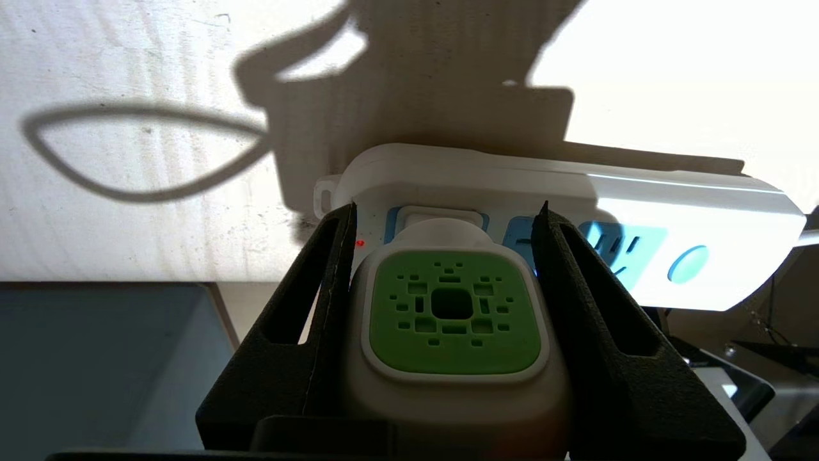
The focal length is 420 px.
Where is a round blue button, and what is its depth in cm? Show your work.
Position in the image: (692, 260)
Endpoints: (672, 281), (706, 247)
Size in pixels = sqrt((706 - 672)^2 + (281 - 247)^2) = 48 px
True size: about 1.8 cm
Depth = focal length * true size / size in pixels = 420 * 1.8 / 48 = 15.8 cm
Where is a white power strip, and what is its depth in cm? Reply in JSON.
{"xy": [692, 232], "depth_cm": 14.9}
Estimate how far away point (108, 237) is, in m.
0.198
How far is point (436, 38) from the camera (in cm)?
14.7
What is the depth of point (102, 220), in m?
0.191
